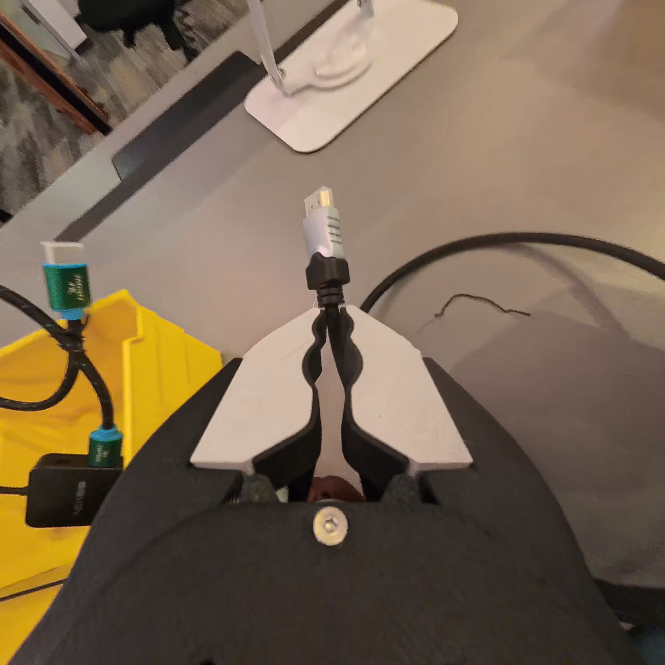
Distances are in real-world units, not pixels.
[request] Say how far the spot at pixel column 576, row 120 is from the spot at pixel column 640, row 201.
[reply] 3.5 in.
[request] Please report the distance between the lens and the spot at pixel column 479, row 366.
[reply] 7.6 in.
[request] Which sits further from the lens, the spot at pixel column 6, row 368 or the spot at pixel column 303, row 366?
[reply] The spot at pixel column 6, row 368.
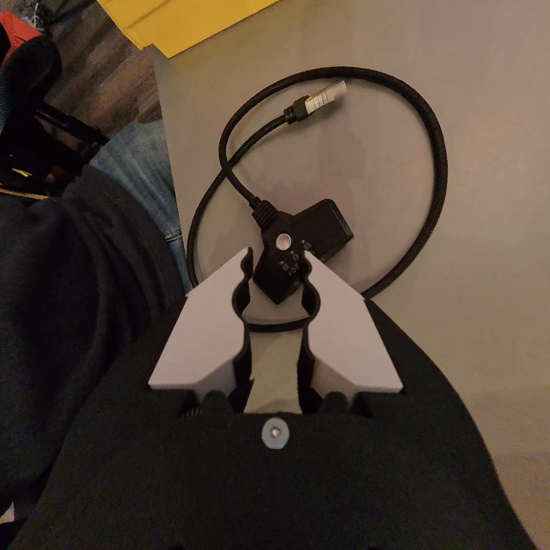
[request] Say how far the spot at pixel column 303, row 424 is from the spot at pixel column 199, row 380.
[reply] 1.2 in.
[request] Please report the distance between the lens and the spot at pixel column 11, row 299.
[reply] 8.3 in.
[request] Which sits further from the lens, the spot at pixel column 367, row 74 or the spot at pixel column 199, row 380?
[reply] The spot at pixel column 367, row 74.
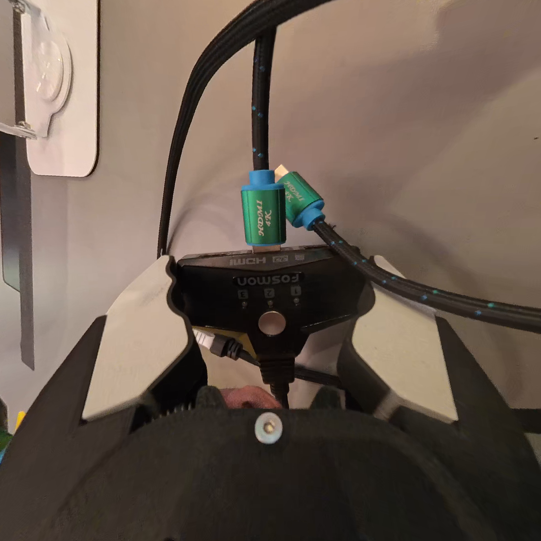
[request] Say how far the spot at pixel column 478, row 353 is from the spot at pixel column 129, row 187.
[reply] 12.4 in.
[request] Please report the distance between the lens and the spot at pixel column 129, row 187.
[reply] 9.4 in.
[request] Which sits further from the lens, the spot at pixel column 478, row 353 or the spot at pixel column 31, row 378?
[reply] The spot at pixel column 31, row 378.
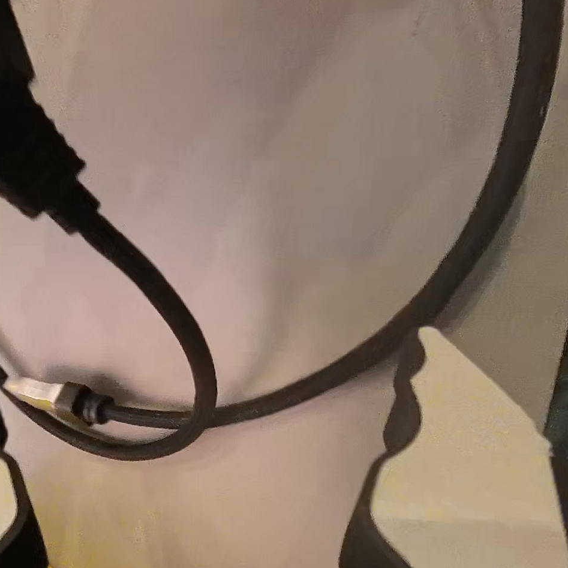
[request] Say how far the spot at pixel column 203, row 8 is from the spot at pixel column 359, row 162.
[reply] 3.0 in.
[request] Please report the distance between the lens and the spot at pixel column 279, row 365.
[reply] 7.0 in.
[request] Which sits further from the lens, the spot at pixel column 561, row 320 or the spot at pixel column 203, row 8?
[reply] The spot at pixel column 203, row 8.
